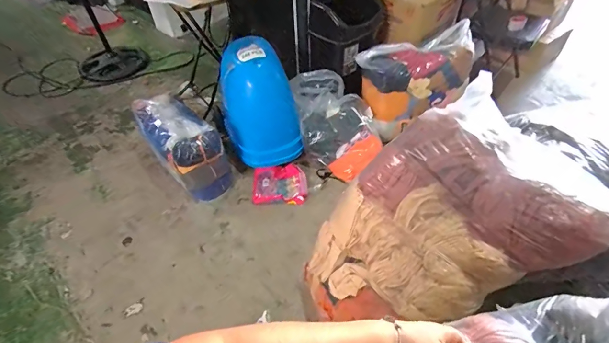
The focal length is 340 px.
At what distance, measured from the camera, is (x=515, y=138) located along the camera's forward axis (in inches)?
40.56

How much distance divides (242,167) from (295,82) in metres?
0.539

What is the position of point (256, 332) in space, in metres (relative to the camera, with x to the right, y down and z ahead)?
(-0.047, 0.157, 0.337)

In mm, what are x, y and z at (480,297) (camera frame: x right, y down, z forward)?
(459, 329, 898)

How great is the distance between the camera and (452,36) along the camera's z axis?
6.126 ft

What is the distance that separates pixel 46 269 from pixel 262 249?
41.26 inches

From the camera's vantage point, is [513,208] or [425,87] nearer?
[513,208]

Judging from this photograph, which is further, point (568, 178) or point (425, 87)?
point (425, 87)

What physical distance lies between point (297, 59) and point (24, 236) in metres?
1.810

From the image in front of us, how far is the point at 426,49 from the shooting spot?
1.770 m

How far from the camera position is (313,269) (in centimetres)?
123.6

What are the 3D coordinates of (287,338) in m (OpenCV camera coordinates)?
(-0.017, 0.166, 0.343)

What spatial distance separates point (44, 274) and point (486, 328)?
187.7 centimetres

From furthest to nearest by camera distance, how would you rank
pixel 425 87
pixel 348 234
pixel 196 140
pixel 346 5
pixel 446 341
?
pixel 346 5, pixel 425 87, pixel 196 140, pixel 348 234, pixel 446 341

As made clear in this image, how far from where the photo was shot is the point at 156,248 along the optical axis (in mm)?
1628

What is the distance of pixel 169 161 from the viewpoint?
1.686m

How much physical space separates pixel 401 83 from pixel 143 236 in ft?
5.001

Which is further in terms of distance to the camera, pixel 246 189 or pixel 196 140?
pixel 246 189

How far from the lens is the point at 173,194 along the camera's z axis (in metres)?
1.784

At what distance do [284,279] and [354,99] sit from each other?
999 mm

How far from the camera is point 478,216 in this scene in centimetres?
86.2

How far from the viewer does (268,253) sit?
156.2 centimetres

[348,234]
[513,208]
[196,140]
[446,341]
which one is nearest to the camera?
[446,341]
